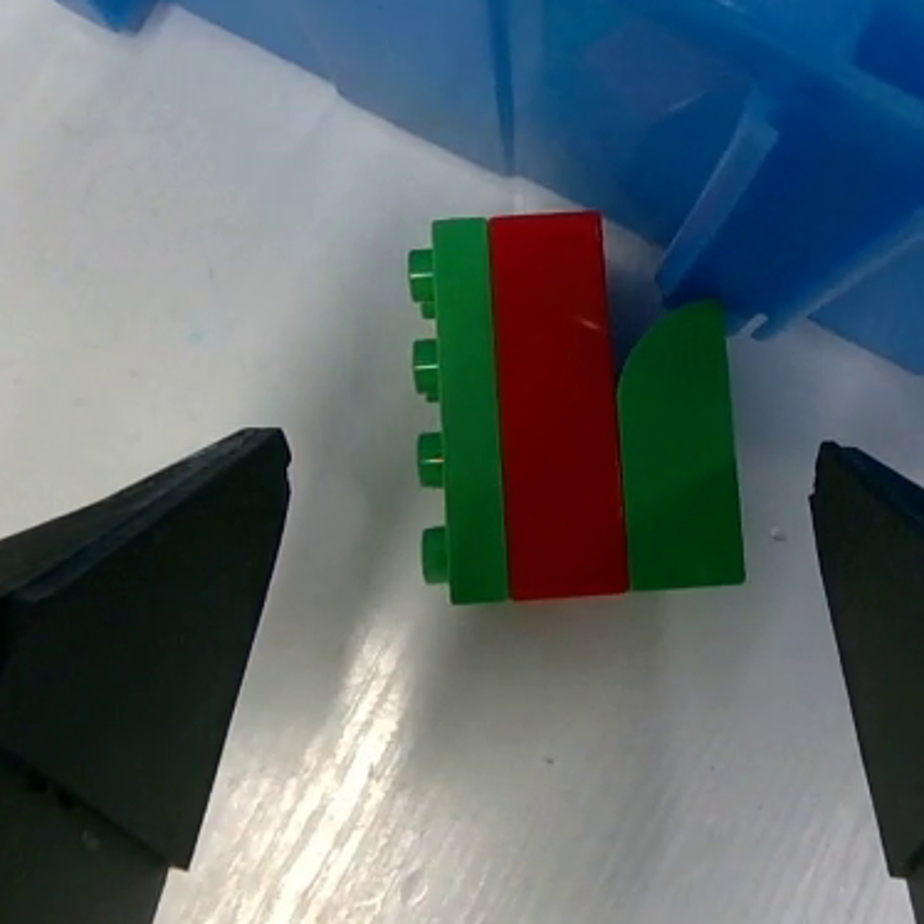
### In this wrist-camera shot, is the blue bin at pixel (831, 77) to the right or the left of the joined green-red-green lego at pixel (576, 408)?
right

### camera-relative depth of the joined green-red-green lego at pixel (576, 408) versus the blue bin at pixel (831, 77): farther or closer?
farther

### From what you can see on screen, is the joined green-red-green lego at pixel (576, 408) up or down from the blue bin at pixel (831, 77)?
down

